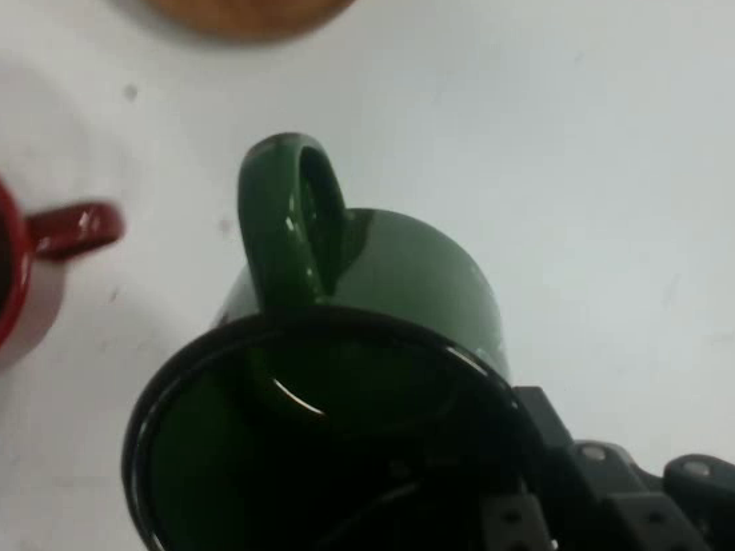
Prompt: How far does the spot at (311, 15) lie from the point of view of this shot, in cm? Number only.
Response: 39.6

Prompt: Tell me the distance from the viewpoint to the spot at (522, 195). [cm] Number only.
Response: 40.9

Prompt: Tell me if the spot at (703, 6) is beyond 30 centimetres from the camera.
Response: yes

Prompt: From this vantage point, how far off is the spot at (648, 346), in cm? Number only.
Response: 41.1

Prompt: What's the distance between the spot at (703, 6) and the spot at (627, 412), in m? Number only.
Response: 0.223

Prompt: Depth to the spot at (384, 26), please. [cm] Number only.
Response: 40.7

